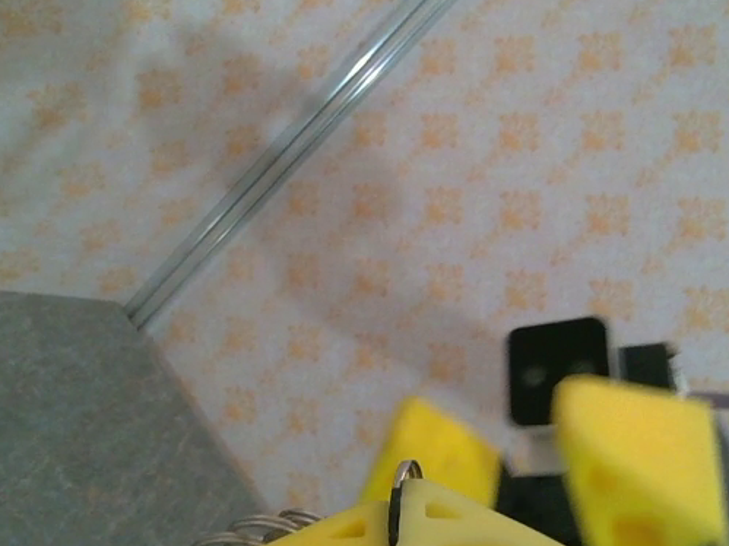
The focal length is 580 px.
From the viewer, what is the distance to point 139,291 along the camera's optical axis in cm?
80.7

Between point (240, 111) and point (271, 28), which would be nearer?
point (271, 28)

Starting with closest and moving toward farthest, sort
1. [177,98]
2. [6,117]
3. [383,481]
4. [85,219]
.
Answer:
[383,481] < [6,117] < [177,98] < [85,219]

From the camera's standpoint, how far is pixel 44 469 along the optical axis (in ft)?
1.65

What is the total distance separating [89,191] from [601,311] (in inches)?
22.22

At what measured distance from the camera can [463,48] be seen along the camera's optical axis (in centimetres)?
71.0

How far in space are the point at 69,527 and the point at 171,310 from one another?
38.0cm

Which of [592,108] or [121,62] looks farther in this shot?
[592,108]

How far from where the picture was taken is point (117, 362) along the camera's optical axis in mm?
693

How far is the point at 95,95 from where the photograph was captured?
0.55 meters

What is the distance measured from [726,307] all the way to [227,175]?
0.60 metres

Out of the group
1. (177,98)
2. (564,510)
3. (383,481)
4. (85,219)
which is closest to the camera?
(383,481)

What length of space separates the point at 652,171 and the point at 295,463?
544 mm

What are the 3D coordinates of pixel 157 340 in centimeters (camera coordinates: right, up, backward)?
(-29.5, -9.7, -82.4)

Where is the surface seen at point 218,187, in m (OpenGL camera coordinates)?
(-0.188, 0.110, -0.757)

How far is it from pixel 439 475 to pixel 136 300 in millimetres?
745

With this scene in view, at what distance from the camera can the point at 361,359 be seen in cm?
70.9

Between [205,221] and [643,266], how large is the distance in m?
0.55

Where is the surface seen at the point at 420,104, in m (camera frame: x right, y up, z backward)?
(0.069, 0.209, -0.721)

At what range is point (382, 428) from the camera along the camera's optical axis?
688 millimetres

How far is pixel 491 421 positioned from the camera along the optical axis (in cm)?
64.2

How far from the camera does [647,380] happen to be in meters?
0.20

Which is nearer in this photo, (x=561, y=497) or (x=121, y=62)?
(x=561, y=497)
